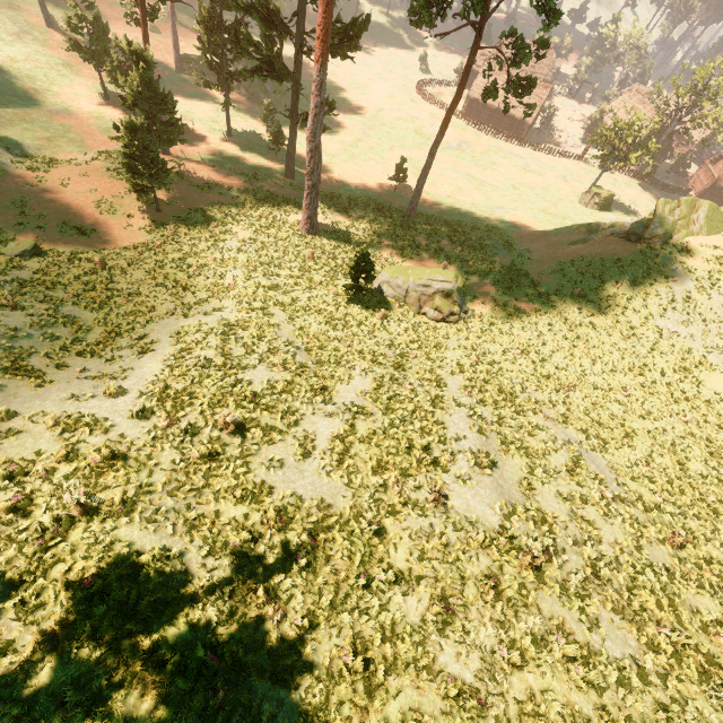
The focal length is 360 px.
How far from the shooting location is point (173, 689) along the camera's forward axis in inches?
252

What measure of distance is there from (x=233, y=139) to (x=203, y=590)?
43606 millimetres

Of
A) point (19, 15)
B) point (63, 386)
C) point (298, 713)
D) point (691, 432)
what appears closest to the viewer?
point (298, 713)

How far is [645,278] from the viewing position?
24.5 meters

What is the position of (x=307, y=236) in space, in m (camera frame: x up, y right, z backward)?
(9.76, -4.20, -28.27)

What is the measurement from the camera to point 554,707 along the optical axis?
23.6 feet

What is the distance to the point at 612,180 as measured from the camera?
58.0 m

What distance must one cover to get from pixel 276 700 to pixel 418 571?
4.07 m

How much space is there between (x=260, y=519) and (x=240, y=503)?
2.41 feet

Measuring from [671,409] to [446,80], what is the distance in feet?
247

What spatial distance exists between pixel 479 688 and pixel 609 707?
286cm

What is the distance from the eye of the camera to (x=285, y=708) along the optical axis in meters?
6.46

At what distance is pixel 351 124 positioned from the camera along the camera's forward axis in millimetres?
49750

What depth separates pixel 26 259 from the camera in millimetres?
20000

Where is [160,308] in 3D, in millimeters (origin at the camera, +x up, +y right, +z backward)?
(2729, -10418, -18781)

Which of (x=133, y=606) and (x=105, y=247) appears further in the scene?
(x=105, y=247)

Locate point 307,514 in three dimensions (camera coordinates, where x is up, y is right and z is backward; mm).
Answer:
(-3999, -1402, -9445)

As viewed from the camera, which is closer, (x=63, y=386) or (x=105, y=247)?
(x=63, y=386)

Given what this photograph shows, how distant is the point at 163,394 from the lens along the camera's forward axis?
480 inches

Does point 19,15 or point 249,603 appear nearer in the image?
point 249,603

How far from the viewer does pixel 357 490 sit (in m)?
10.7

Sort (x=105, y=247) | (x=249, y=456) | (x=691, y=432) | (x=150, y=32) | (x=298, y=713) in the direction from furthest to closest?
(x=150, y=32) > (x=105, y=247) > (x=691, y=432) > (x=249, y=456) > (x=298, y=713)

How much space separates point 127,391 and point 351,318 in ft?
37.9
